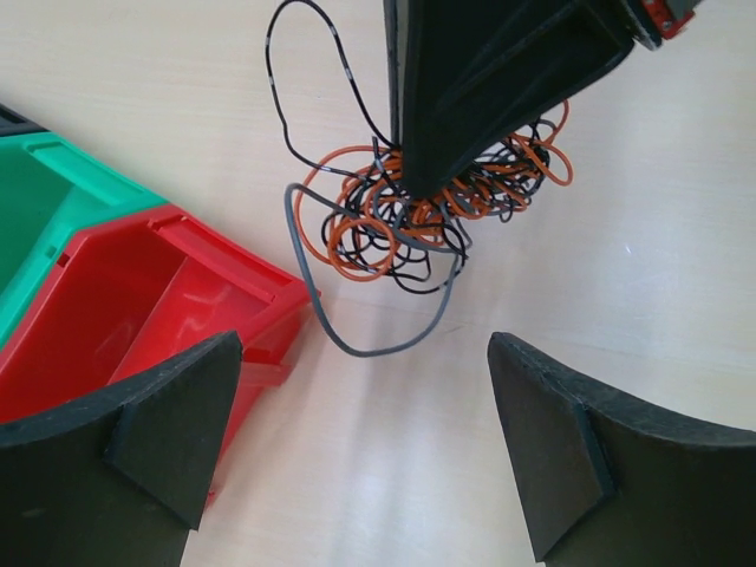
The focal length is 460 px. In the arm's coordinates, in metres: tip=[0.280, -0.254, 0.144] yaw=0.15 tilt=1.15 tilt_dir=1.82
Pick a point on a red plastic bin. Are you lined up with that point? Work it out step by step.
Red plastic bin: at (145, 284)
Spot straight below the gripper: (423, 369)
Error right in the image: about -0.173 m
Error up in the image: about 0.056 m
Image right, in the arm's axes = (cos(yaw), sin(yaw)) = (cos(0.15), sin(0.15)) = (0.989, 0.149)
Image up, in the arm's axes = (-sin(yaw), cos(yaw)) = (-0.149, 0.989)
Move = error right * image right + error up * image up = -0.173 * (0.989, 0.149) + 0.056 * (-0.149, 0.989) = (-0.179, 0.030) m
New position = tip + move = (0.280, -0.254) + (-0.179, 0.030) = (0.101, -0.224) m
Distance to move = sqrt((-0.179)^2 + 0.030^2) = 0.181 m
Lined up (within 0.02 m)? 0.181 >= 0.02, so no
